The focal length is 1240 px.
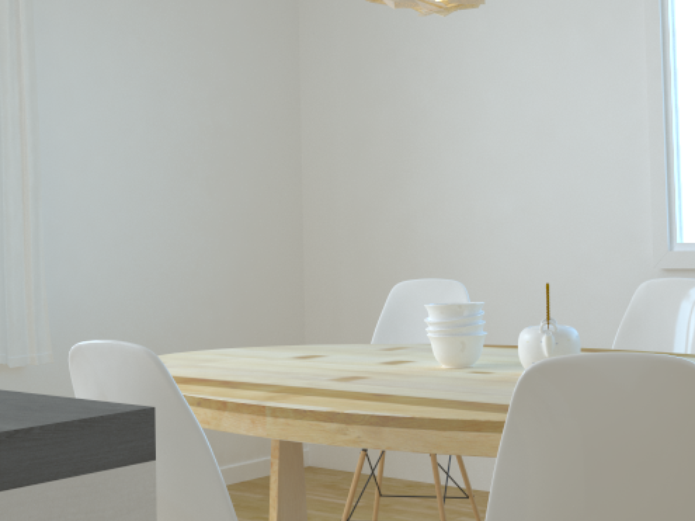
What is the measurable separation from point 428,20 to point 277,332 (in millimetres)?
1557

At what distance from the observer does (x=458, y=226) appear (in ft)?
16.9

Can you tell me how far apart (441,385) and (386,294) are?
2.66 meters

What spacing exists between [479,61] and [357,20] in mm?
733

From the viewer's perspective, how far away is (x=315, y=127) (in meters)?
5.71

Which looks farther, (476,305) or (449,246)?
(449,246)

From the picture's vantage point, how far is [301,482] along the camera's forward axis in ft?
11.3

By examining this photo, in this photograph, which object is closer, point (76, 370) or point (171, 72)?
point (76, 370)

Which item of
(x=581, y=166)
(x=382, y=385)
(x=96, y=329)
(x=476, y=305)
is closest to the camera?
(x=382, y=385)

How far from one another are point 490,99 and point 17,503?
425cm

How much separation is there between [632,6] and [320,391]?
2401mm

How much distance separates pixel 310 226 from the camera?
18.9ft

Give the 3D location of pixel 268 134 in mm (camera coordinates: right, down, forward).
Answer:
(-351, -570, 5636)

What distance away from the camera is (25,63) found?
15.4 ft

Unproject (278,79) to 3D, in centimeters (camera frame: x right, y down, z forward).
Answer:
(-31, -83, 568)

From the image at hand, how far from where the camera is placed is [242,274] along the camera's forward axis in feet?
18.2

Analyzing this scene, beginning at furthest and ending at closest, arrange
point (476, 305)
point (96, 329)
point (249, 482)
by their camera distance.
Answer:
1. point (249, 482)
2. point (96, 329)
3. point (476, 305)

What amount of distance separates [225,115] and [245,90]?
0.16 m

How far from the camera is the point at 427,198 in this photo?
17.2ft

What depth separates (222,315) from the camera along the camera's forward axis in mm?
5458

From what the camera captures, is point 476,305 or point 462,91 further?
point 462,91

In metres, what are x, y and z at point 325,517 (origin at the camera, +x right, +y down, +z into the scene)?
(-0.08, 0.96, 4.78)

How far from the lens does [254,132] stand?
5577 mm
